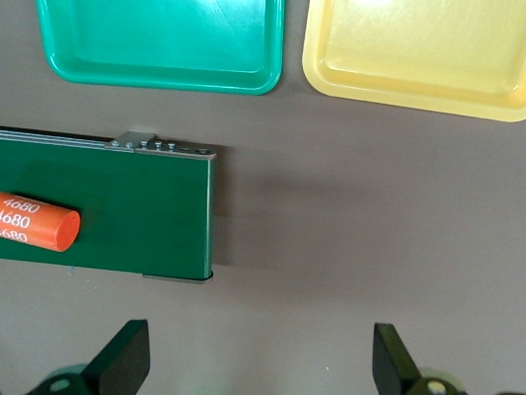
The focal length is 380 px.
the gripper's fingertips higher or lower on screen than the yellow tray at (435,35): Lower
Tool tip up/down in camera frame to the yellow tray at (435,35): Up
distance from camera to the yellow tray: 15.8 inches
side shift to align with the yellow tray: Right 6.6 inches
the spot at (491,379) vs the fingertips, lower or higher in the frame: Lower
